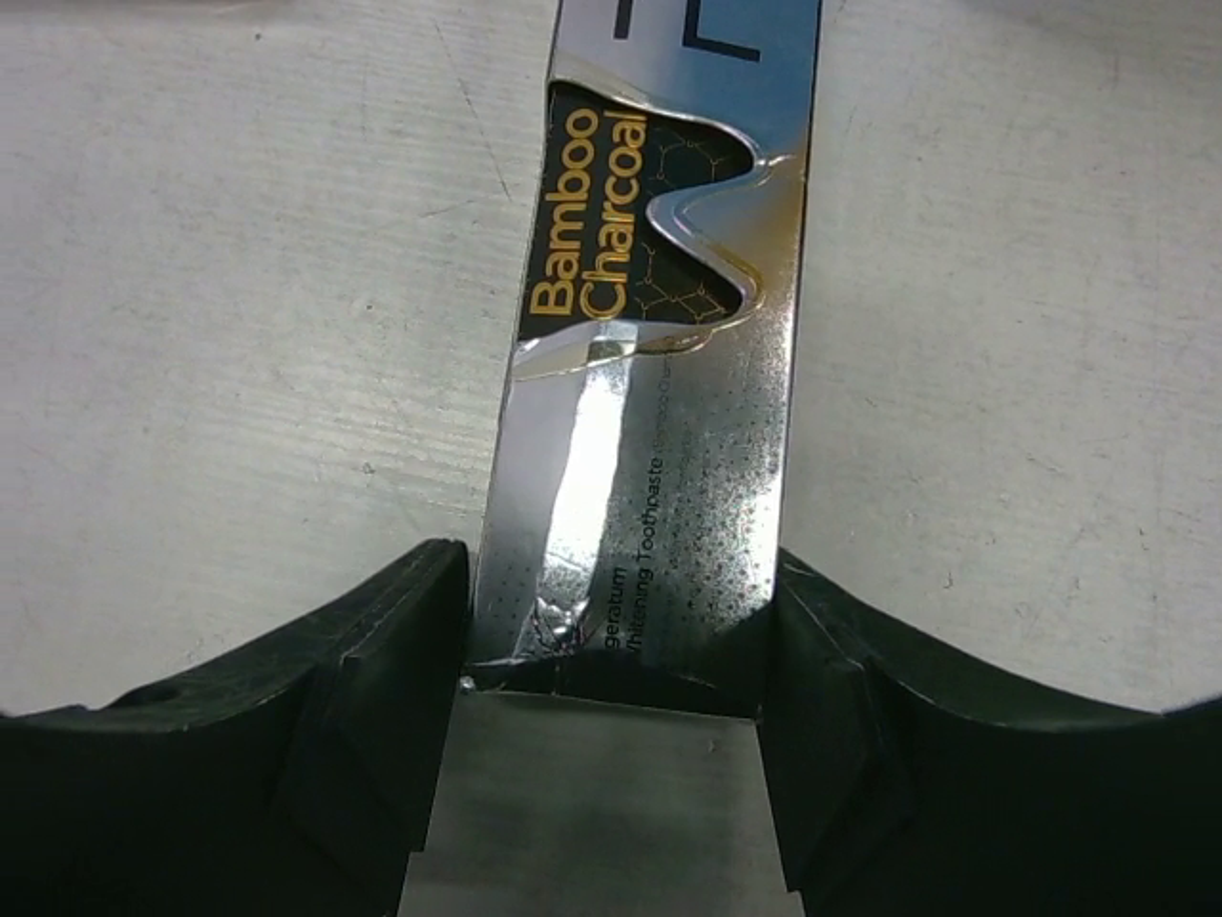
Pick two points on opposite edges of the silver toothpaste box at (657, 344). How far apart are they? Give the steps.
Physical span ≈ 4.4 cm
Edges: (517, 330), (791, 359)
Span in the image = √((791 − 517)² + (359 − 330)²) = 276 px
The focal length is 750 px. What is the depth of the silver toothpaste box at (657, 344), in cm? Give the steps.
Distance from the camera = focal length × physical span ÷ span in the image = 750 × 4.4 ÷ 276 = 12.0 cm
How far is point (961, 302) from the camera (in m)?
0.17
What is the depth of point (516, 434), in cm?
11.7
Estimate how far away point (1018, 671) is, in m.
0.15
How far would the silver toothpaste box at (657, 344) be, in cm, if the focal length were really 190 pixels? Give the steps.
Distance from the camera = focal length × physical span ÷ span in the image = 190 × 4.4 ÷ 276 = 3.0 cm
